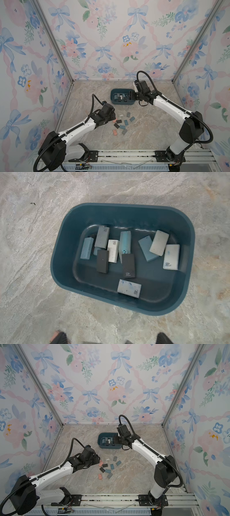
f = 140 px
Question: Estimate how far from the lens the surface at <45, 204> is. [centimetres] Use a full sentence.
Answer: The range from the camera to the surface at <45, 204> is 40.3 cm.

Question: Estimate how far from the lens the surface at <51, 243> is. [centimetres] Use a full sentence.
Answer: The range from the camera to the surface at <51, 243> is 36.4 cm.

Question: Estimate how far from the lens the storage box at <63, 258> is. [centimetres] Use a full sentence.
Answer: The range from the camera to the storage box at <63, 258> is 29.2 cm.

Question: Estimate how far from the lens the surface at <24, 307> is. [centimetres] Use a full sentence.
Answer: The range from the camera to the surface at <24, 307> is 34.1 cm.

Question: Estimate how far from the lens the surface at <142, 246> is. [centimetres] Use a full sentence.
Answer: The range from the camera to the surface at <142, 246> is 27.8 cm.

